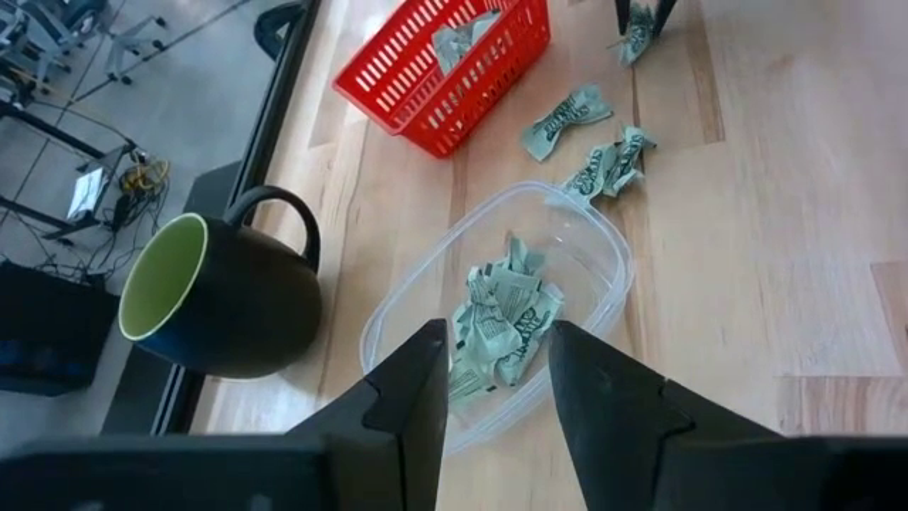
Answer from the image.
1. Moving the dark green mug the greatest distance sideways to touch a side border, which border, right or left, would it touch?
right
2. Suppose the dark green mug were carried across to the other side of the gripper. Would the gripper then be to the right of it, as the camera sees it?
no
